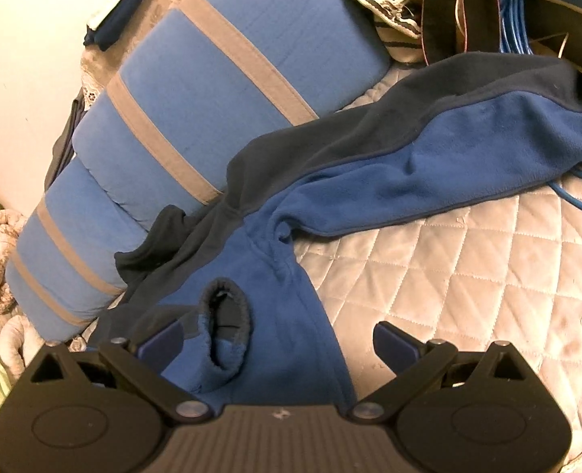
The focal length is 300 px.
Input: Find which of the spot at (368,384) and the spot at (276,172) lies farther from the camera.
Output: the spot at (276,172)
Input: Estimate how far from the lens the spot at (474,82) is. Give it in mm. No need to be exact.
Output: 229 millimeters
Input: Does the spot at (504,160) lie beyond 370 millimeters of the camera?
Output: no
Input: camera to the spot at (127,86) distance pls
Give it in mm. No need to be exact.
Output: 424 millimeters
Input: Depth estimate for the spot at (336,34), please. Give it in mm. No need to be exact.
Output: 373 millimeters
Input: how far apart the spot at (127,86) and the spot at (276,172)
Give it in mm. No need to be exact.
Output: 332 millimeters
